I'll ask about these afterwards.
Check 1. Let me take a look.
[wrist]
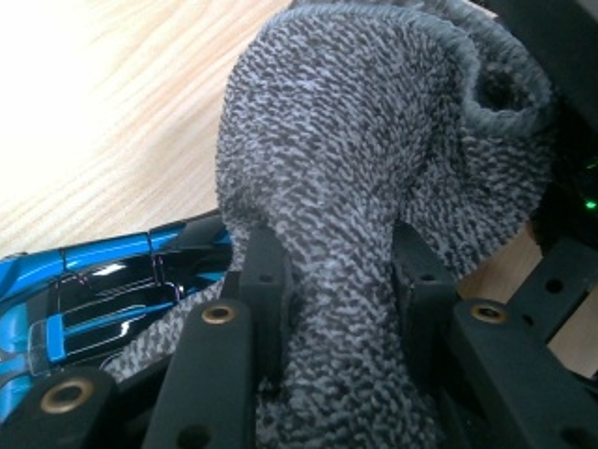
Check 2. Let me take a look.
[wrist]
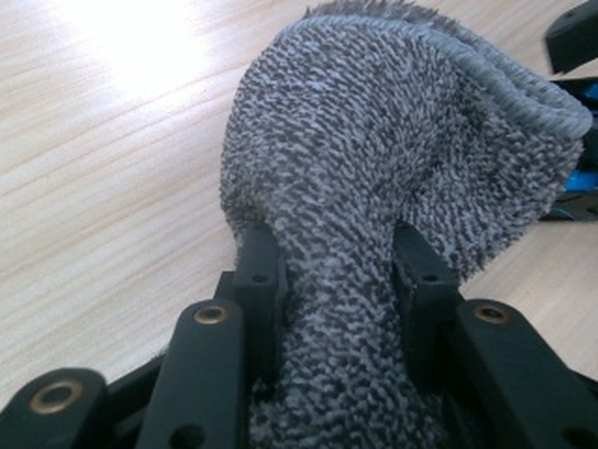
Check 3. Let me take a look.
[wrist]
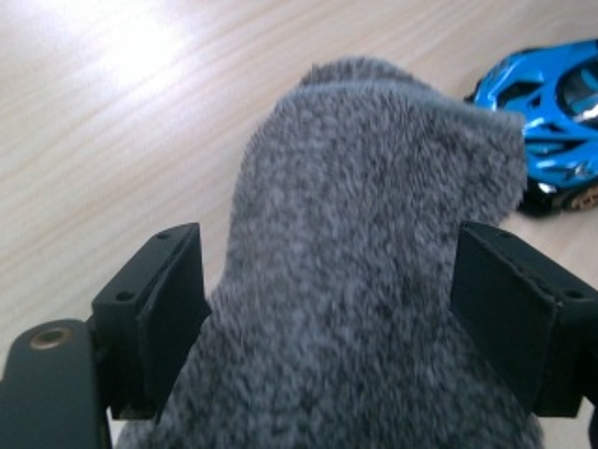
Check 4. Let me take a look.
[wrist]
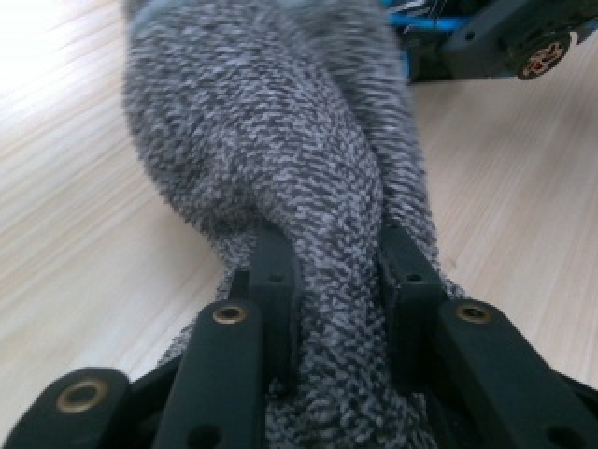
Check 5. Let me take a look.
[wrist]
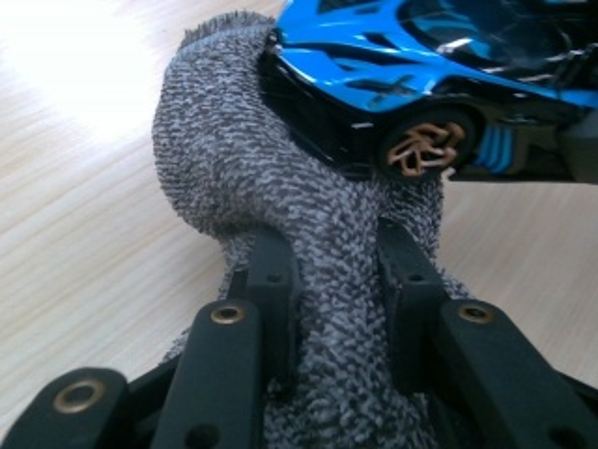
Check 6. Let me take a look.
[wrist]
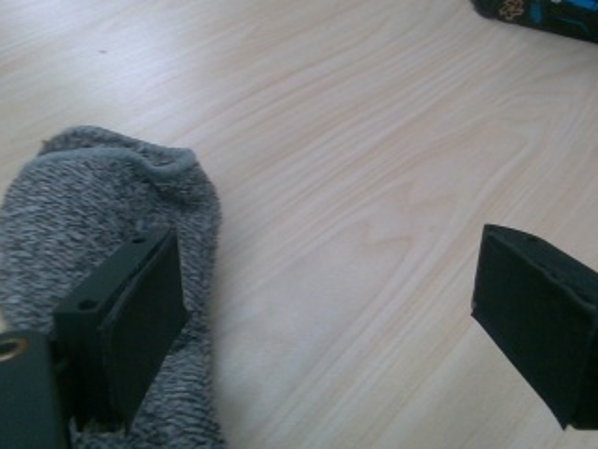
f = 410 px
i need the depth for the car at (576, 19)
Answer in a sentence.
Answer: From the viewpoint of this photo, the car at (576, 19) is 12.5 inches away.
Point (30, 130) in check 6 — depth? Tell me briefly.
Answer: The depth at point (30, 130) in check 6 is 8.9 inches.
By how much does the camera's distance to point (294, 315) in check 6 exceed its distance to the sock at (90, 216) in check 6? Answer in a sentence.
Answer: Along the optical axis, point (294, 315) in check 6 lies beyond the sock at (90, 216) in check 6 by 1.3 inches.
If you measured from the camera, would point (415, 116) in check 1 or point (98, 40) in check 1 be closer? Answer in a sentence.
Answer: Comparing point (415, 116) in check 1 with point (98, 40) in check 1, the nearer to the camera is point (415, 116) in check 1.
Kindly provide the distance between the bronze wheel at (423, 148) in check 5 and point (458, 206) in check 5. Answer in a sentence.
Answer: The actual distance between the bronze wheel at (423, 148) in check 5 and point (458, 206) in check 5 is close to 5.5 inches.
